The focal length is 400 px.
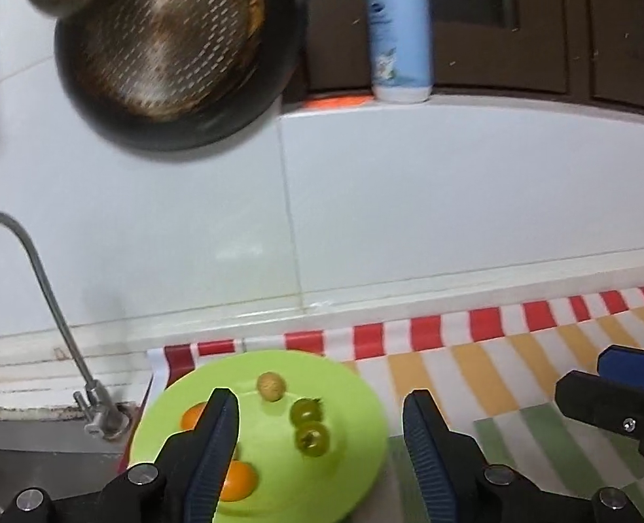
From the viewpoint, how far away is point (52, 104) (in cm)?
30.3

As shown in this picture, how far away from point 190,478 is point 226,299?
35.2cm

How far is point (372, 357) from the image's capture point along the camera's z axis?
0.41m

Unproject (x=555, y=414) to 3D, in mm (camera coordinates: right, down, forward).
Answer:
(215, 135, 304)

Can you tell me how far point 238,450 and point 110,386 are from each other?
0.20 metres

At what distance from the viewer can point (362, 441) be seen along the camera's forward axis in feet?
0.97

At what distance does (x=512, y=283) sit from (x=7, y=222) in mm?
505

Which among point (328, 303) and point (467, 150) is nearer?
point (467, 150)

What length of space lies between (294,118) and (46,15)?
0.24m

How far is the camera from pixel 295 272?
41.5cm

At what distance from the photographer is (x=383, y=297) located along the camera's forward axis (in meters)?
0.43

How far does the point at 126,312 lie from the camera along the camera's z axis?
0.41 metres

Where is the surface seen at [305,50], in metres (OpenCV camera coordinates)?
(-0.017, -0.223, 0.382)

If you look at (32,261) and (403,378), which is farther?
(403,378)

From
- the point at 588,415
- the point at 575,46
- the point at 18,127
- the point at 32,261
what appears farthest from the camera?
the point at 575,46

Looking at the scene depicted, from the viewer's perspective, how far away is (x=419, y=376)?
1.238ft

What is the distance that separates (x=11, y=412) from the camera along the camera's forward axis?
36.6cm

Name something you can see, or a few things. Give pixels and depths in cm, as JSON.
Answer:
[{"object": "frying pan", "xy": [175, 42], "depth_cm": 26.6}, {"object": "soap bottle", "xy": [399, 23], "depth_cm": 32.1}, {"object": "lime green plate", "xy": [358, 461], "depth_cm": 27.8}]
